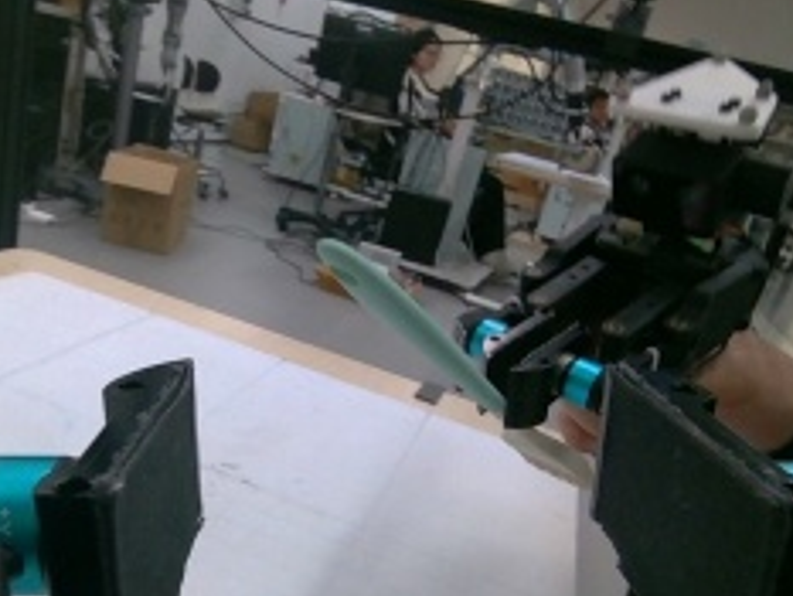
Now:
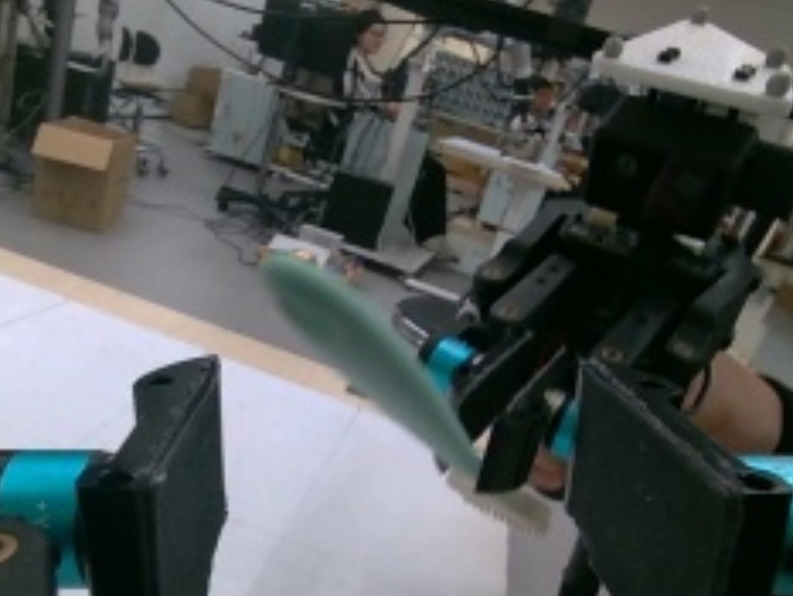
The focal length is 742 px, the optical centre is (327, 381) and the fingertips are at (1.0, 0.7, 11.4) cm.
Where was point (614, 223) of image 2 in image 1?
[641, 229]
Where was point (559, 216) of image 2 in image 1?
[597, 226]
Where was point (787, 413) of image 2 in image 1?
out of view
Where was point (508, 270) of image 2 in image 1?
[547, 269]
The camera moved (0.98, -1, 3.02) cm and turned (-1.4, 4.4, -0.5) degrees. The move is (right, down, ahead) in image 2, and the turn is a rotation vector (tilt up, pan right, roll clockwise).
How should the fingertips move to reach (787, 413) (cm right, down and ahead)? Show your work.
In image 1: out of view, so can't triangulate
Depth ≈ 29.1 cm
Right of the camera ≈ 18.3 cm
Down from the camera ≈ 1.3 cm
Offset = (right, down, depth) − fingertips = (18.3, 1.3, 29.1) − (1.0, 0.7, 11.4) = (17.3, 0.6, 17.7) cm
Would closing now pinch that exact spot? no
